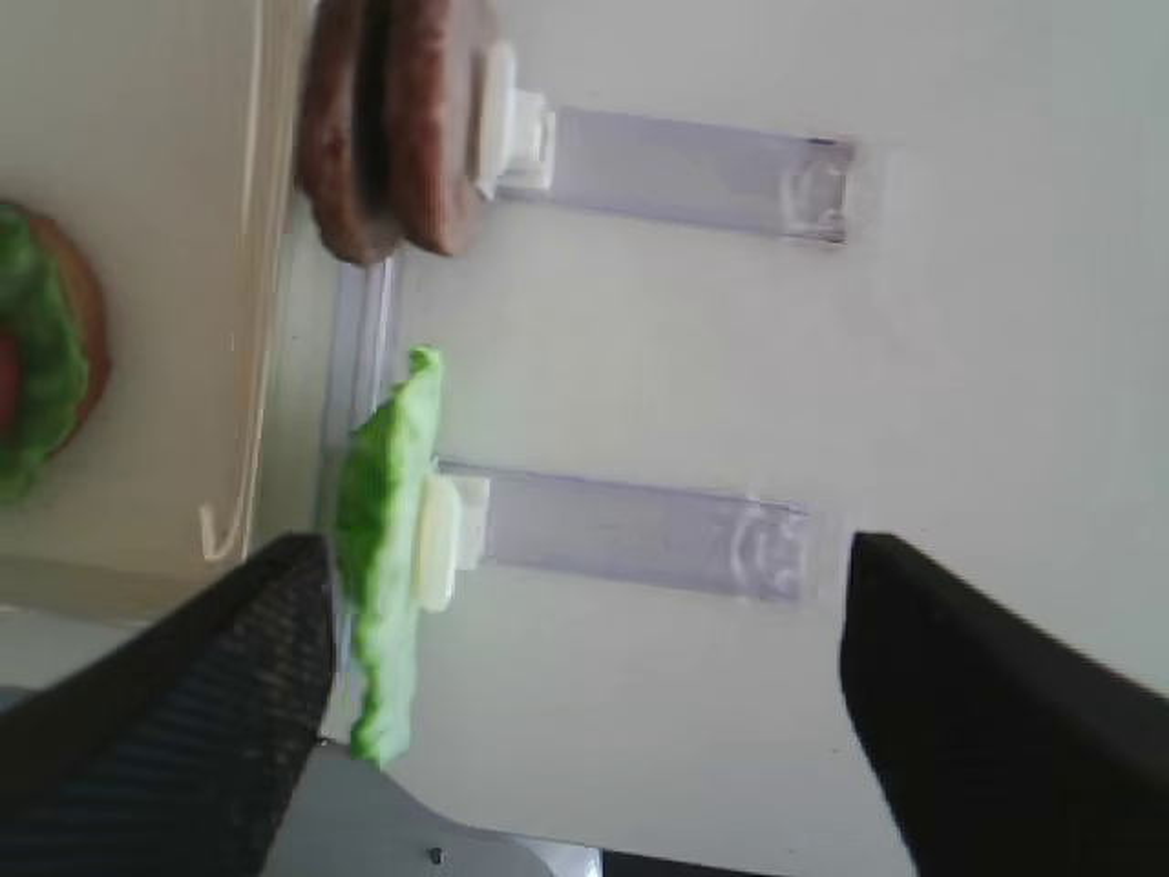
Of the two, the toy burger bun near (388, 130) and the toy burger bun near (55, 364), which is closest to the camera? the toy burger bun near (388, 130)
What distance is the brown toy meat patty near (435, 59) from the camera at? 210 mm
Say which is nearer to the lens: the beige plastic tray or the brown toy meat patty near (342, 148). the brown toy meat patty
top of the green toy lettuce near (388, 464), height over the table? 105 mm
